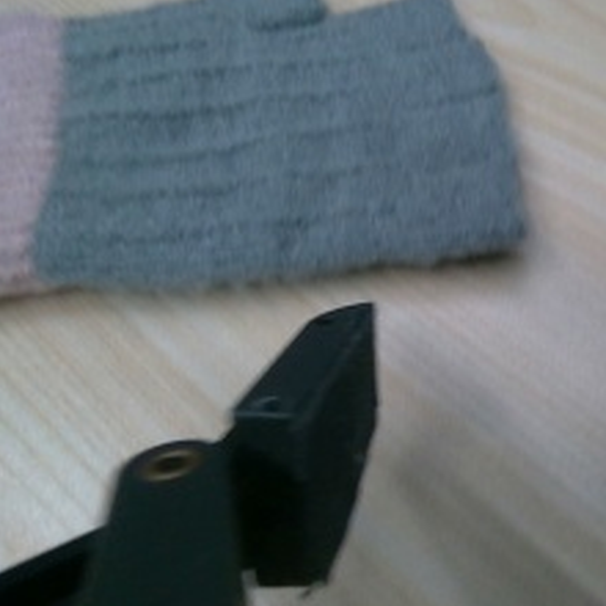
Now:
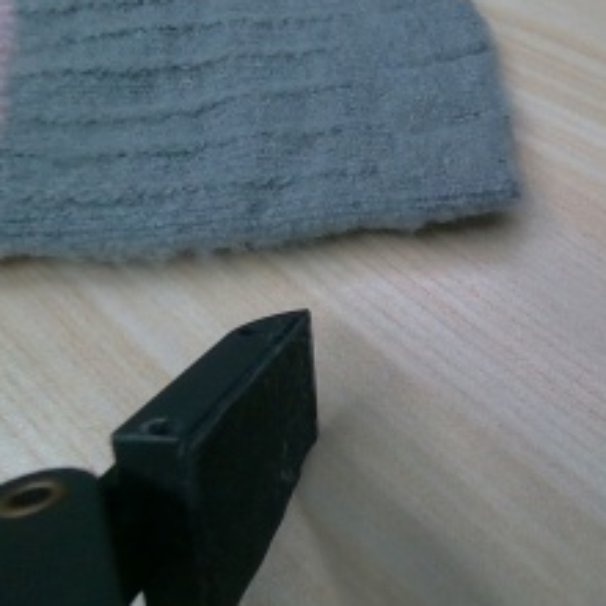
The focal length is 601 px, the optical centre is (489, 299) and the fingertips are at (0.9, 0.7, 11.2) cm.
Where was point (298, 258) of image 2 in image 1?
[323, 290]
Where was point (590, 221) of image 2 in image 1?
[590, 256]
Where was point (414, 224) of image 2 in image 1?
[429, 260]
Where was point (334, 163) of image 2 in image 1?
[356, 202]
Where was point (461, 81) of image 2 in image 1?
[472, 122]
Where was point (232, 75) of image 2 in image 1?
[261, 117]
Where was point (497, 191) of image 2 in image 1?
[504, 230]
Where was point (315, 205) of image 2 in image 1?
[338, 241]
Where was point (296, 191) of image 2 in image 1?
[321, 228]
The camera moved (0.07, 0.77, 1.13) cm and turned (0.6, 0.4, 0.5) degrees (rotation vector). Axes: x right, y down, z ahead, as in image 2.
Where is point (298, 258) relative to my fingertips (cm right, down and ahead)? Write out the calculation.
In image 1: (323, 290)
Lens distortion: small
Corrected for the turn = (323, 290) rotated by (-0.6, -0.4, -0.5) degrees = (318, 298)
Disparity in y = 298 - 258 = 40 px
Pixels from centre = 298 - 299 = -1 px
Depth = (focal length × move down - pixels from centre × move ahead) / disparity = (601 × 0.77 - (-1) × 1.13) / 40 = (462.77 - (-1.13)) / 40 = 463.9 / 40 = 11.6 cm
Right of the camera = (x - centre x) × depth / focal length = (298 - 489) × 11.6 / 601 = -3.7 cm
Down from the camera = (y - centre y) × depth / focal length = (258 - 299) × 11.6 / 601 = -0.8 cm
From the fingertips = (right, down, depth) - fingertips = (-3.7, -0.8, 11.6) - (0.9, 0.7, 11.2) = (-4.6, -1.5, 0.4) cm
Would closing now pinch that exact spot? maybe
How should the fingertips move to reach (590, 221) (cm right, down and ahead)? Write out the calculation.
In image 1: (590, 256)
Lens distortion: small
Corrected for the turn = (590, 256) rotated by (-0.6, -0.4, -0.5) degrees = (585, 262)
Disparity in y = 262 - 221 = 41 px
Pixels from centre = 262 - 299 = -37 px
Depth = (focal length × move down - pixels from centre × move ahead) / disparity = (601 × 0.77 - (-37) × 1.13) / 41 = (462.77 - (-41.81)) / 41 = 504.58 / 41 = 12.3 cm
Right of the camera = (x - centre x) × depth / focal length = (590 - 489) × 12.3 / 601 = 2.1 cm
Down from the camera = (y - centre y) × depth / focal length = (221 - 299) × 12.3 / 601 = -1.6 cm
From the fingertips = (right, down, depth) - fingertips = (2.1, -1.6, 12.3) - (0.9, 0.7, 11.2) = (1.2, -2.3, 1.1) cm
Would closing now pinch that exact spot? no
